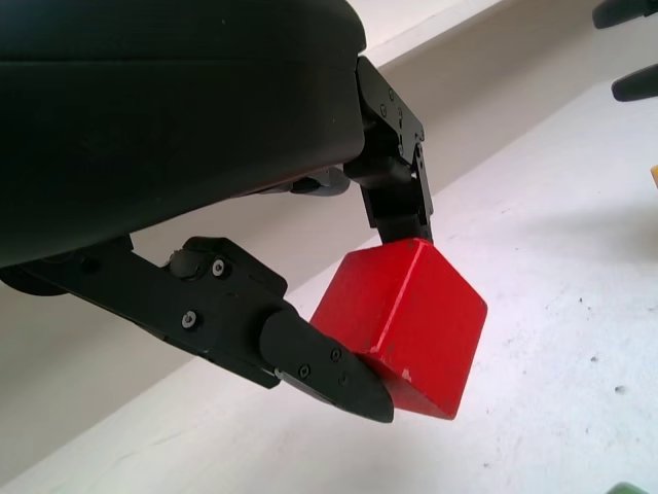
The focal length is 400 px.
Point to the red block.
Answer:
(403, 322)

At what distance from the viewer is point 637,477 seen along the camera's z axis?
160 mm

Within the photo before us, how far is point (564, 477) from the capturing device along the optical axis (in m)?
0.173

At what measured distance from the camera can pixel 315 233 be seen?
0.554 metres

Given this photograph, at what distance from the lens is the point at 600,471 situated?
168mm
